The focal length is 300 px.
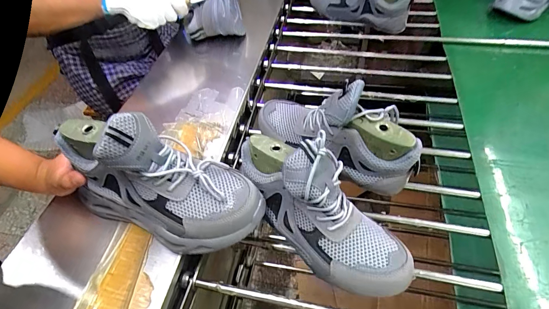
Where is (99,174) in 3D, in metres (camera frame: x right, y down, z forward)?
(-0.216, 0.025, 0.372)

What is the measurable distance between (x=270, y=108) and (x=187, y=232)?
0.254 m

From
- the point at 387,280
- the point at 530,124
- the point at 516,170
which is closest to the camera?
the point at 387,280

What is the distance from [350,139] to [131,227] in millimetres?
332

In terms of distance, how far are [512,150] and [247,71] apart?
0.532 metres

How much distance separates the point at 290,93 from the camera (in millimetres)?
675

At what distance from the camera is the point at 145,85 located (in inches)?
33.24

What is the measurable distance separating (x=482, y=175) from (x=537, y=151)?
128mm

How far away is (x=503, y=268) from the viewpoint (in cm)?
38.9

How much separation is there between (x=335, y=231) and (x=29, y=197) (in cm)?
160.1

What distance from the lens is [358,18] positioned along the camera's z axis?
798 mm

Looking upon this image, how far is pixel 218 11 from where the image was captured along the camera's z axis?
64.8cm

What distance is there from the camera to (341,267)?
354 mm

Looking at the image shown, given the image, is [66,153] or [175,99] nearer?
[66,153]

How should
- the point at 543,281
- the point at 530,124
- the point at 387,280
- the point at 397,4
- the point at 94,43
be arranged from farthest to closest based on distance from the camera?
the point at 94,43, the point at 397,4, the point at 530,124, the point at 543,281, the point at 387,280

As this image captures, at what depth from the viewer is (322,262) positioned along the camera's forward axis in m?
0.365

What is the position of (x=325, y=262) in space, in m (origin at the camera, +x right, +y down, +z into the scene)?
(0.062, 0.129, 0.363)

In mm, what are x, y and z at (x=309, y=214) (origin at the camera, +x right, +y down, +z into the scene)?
(44, 75, 377)

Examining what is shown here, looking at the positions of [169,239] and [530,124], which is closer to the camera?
[169,239]

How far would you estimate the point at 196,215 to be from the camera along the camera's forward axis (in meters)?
0.358

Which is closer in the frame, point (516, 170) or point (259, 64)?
point (516, 170)

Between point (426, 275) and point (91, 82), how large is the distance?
0.888 metres

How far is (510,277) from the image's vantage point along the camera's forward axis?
0.381m
